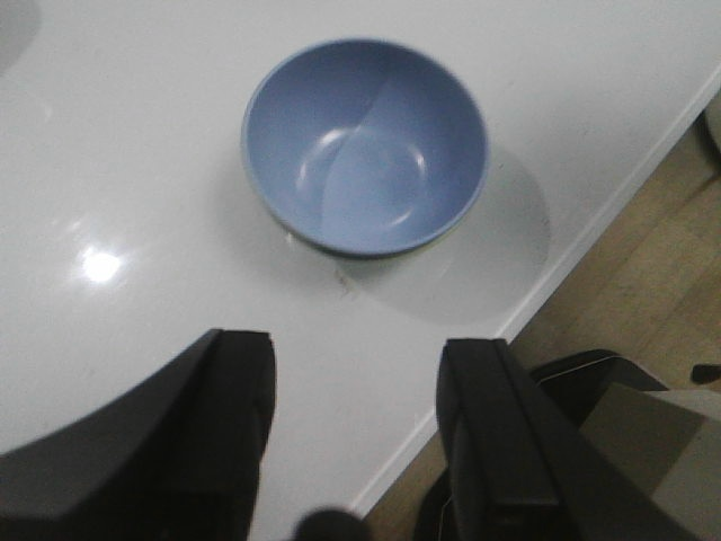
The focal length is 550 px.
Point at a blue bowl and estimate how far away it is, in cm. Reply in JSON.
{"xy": [366, 141], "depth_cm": 36.1}
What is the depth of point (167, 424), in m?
0.083
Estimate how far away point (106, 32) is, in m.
0.412
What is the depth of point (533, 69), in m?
0.392
